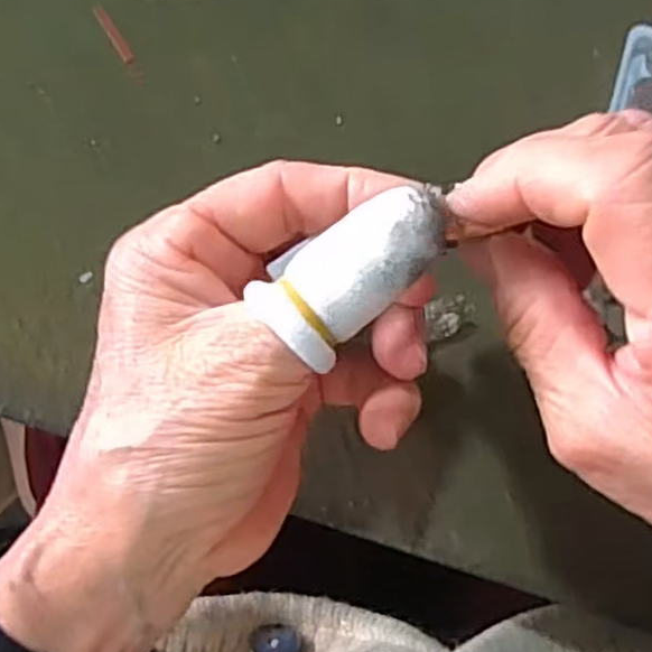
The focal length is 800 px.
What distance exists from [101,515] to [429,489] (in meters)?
0.138

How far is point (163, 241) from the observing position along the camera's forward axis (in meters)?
0.199

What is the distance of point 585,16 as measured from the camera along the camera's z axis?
0.313 metres

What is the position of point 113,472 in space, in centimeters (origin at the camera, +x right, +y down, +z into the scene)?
(-5.0, 3.5, 18.2)

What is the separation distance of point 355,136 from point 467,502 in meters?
0.138

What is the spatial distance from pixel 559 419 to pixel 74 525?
119 millimetres

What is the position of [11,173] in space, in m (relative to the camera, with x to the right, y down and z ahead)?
(-0.110, -0.052, 0.272)

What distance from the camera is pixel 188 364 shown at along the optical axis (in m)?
0.184

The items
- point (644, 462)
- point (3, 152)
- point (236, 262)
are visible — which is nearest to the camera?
point (644, 462)

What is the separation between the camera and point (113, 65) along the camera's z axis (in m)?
0.283

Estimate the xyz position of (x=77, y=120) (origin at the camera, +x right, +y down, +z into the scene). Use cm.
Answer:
(-8.8, -7.1, 27.9)

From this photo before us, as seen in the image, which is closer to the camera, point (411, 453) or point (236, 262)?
point (236, 262)

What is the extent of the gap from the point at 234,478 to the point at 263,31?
0.578 ft

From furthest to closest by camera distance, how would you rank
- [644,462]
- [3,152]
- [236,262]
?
[3,152] → [236,262] → [644,462]

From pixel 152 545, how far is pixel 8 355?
0.114 m

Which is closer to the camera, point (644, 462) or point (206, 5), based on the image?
point (644, 462)

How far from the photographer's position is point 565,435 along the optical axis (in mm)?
191

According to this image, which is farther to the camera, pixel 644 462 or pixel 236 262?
pixel 236 262

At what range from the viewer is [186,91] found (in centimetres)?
28.7

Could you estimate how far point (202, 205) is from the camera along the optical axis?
20.2 cm

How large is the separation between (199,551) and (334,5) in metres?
0.203

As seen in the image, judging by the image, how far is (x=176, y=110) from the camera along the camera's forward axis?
28.5 cm

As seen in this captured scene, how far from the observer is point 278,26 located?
11.53 inches
